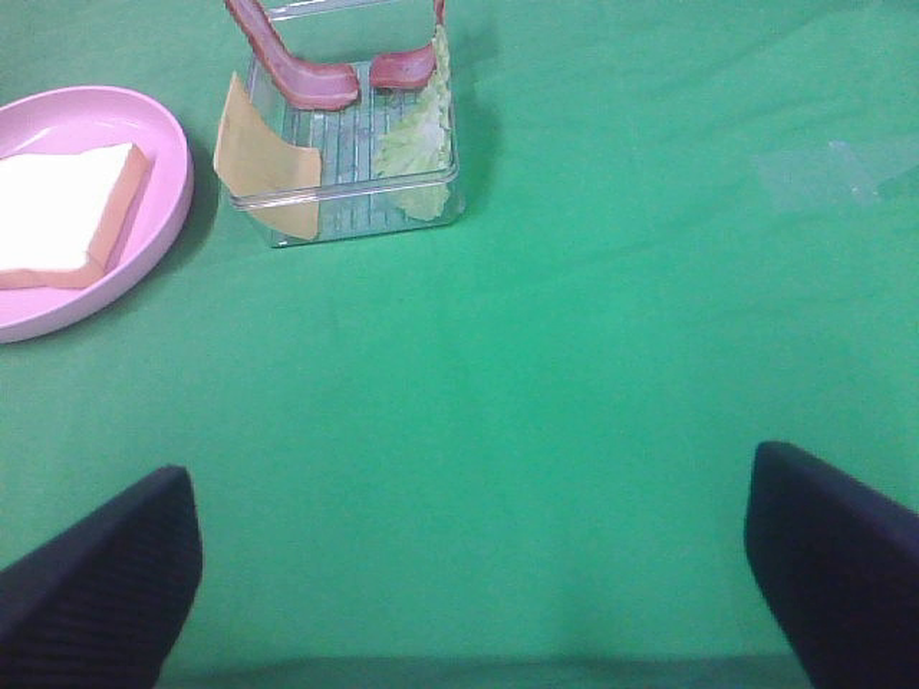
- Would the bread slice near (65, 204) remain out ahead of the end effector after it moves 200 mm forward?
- yes
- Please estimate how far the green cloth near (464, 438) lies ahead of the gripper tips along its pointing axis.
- Along the tool axis, the green cloth near (464, 438) sits beyond the tool tip by 21 cm.
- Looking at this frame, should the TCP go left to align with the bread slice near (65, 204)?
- yes
